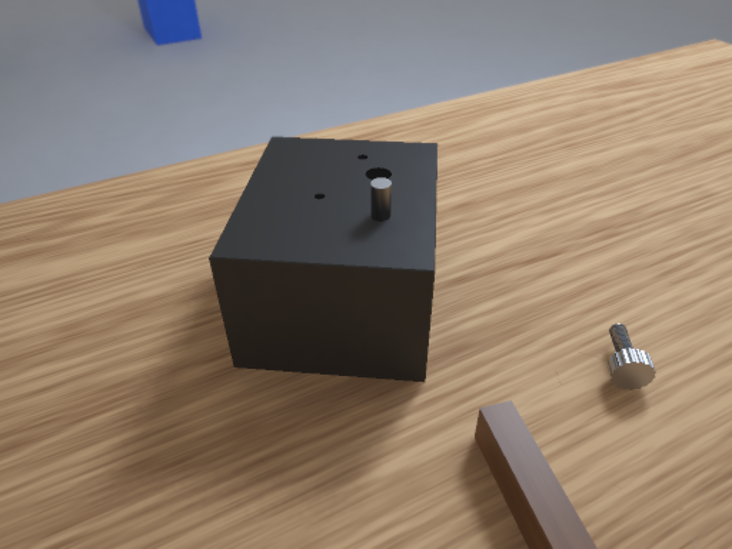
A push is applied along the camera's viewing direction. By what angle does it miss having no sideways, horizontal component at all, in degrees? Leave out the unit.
50
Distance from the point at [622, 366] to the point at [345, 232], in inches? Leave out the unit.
5.3
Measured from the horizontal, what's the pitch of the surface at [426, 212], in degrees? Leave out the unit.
0
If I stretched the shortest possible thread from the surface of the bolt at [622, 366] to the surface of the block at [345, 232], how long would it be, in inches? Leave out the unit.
3.2
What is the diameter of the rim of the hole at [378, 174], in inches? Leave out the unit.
0.5
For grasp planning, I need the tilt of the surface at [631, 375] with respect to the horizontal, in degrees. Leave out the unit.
90
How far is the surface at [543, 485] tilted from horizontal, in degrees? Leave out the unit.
0
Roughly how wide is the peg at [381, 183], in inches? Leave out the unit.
0.4
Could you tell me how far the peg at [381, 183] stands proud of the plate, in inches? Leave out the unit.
0.7
